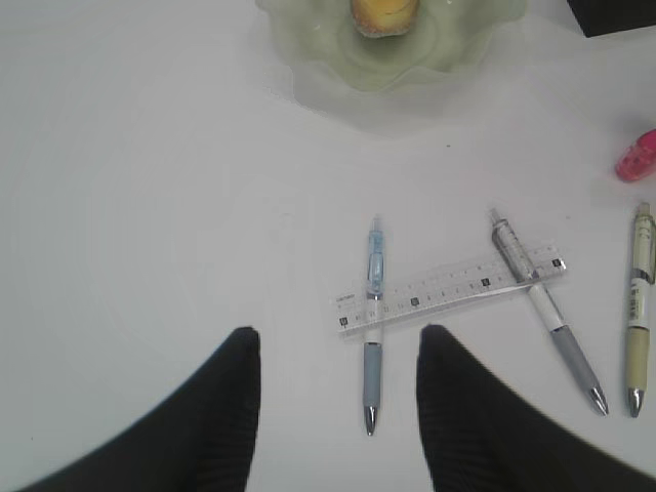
- The surface at [397, 477] or the surface at [383, 244], farther from camera?
- the surface at [383, 244]
- How far away does the surface at [630, 372] sit from the point where this was shot (cm)? Round it. Say it as you would aloud.
- thirty-one centimetres
- Camera distance of the surface at [397, 31] (cm)? Round it. Say it as you would aloud.
- forty-two centimetres
- Give the depth of the surface at [599, 291] relative to the camera. Measure in cm. Round it. Say it as you would aloud.
- thirty-four centimetres
- What is the distance between the camera and the surface at [570, 131] (cm)? Round it. Say it as you would aloud.
- forty centimetres
- Find the distance between the surface at [615, 428] and the camera. Measure in cm. Round it. Say it as you would aloud.
- thirty-one centimetres
